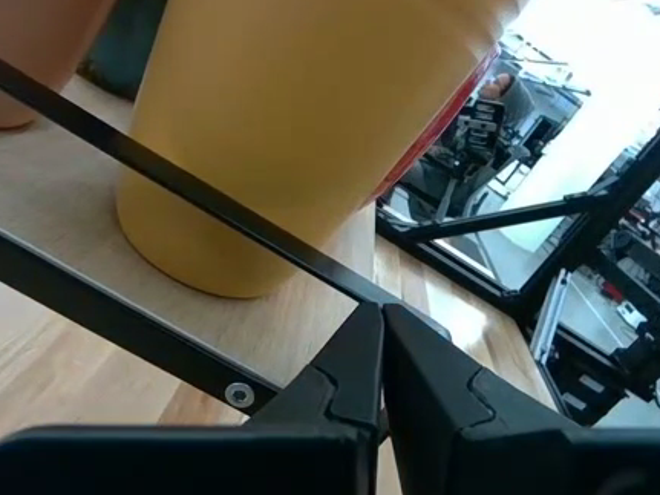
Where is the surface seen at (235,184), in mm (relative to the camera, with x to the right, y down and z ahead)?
(-25, -17, 133)

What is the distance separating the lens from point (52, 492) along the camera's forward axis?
3.5cm

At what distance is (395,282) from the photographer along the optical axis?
0.64 meters

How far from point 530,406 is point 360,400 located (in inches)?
0.84

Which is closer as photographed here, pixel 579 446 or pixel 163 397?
pixel 579 446

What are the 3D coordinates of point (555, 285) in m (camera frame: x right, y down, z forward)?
(0.346, 0.059, 0.751)

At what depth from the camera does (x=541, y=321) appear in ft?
2.39

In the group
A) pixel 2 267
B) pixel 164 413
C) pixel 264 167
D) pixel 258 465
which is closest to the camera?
pixel 258 465

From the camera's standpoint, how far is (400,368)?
82mm

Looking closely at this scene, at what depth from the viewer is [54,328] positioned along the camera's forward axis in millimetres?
287

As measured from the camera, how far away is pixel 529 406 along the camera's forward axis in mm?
61

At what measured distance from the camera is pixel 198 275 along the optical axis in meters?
0.14

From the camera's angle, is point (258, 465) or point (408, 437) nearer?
point (258, 465)

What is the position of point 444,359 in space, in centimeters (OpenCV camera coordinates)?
(1.7, 1.7, 7.5)

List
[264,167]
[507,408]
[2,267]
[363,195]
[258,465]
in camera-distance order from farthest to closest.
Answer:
[363,195]
[264,167]
[2,267]
[507,408]
[258,465]

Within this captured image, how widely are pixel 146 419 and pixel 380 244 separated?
497 millimetres

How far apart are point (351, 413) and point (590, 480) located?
30 millimetres

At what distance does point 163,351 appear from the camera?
0.11 metres

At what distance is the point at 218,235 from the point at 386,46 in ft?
0.21

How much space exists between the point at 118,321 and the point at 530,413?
3.49 inches

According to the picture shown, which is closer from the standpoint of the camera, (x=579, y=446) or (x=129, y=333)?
(x=579, y=446)

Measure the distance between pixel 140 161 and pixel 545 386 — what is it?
2.088 feet

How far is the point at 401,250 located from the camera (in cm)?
75.5
